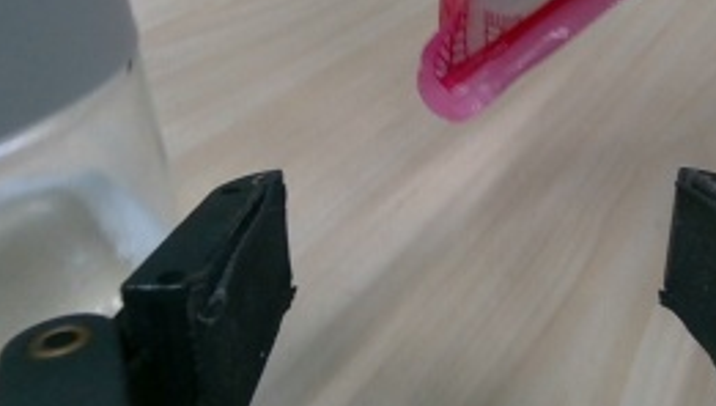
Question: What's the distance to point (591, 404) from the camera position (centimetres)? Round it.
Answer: around 13 centimetres

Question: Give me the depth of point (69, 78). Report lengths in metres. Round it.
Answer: around 0.09 metres

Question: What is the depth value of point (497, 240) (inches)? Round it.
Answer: around 6 inches

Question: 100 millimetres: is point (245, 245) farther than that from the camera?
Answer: no

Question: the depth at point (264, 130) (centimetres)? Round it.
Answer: around 20 centimetres

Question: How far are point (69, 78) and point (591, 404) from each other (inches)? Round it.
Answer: around 5 inches

